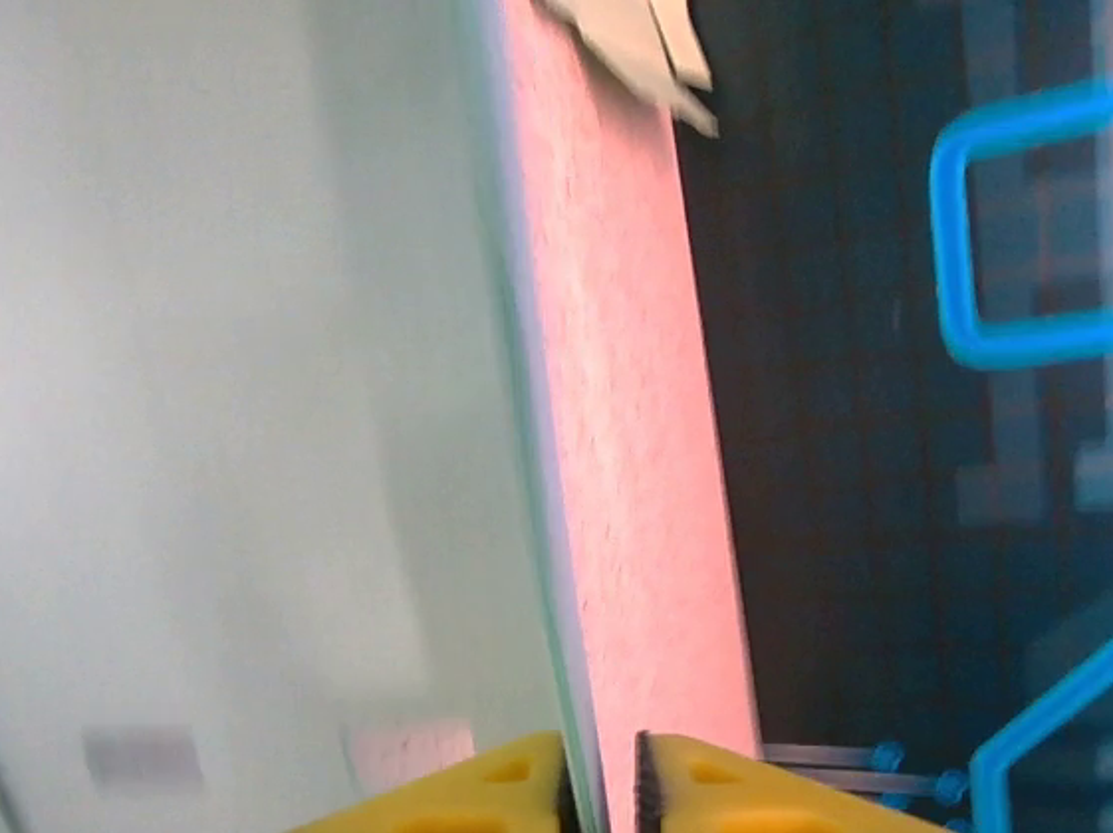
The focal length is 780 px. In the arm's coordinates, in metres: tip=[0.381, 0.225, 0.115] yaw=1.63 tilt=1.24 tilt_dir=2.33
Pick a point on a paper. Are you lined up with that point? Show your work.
Paper: at (643, 40)
Where the gripper would land if lowered straight down: (66, 732)
Error right in the picture ~ 0.241 m
Error up in the picture ~ 0.322 m
Picture right, in the arm's axes = (cos(yaw), sin(yaw)) = (cos(1.63), sin(1.63)) = (-0.059, 0.998)
Picture up, in the arm's axes = (-sin(yaw), cos(yaw)) = (-0.998, -0.059)
Move = error right * picture right + error up * picture up = 0.241 * (-0.059, 0.998) + 0.322 * (-0.998, -0.059) = (-0.336, 0.222) m
Goal = tip + move = (0.381, 0.225) + (-0.336, 0.222) = (0.045, 0.447) m
Length of the move = sqrt((-0.336)**2 + 0.222**2) = 0.403 m
Lined up (within 0.02 m)? 0.403 >= 0.02, so no
